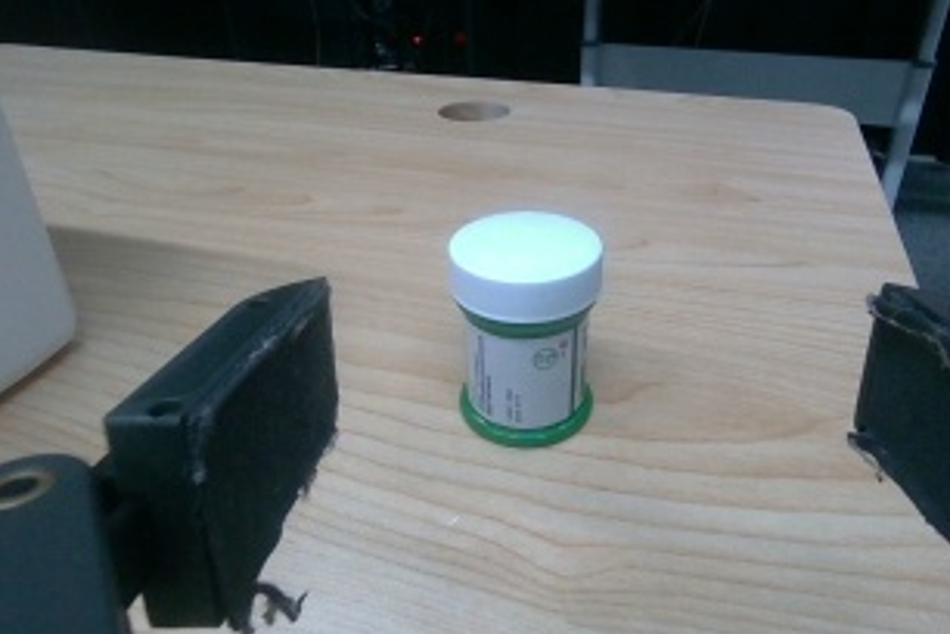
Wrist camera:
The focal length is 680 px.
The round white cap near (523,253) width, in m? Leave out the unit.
0.037
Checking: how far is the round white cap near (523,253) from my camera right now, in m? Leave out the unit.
0.168
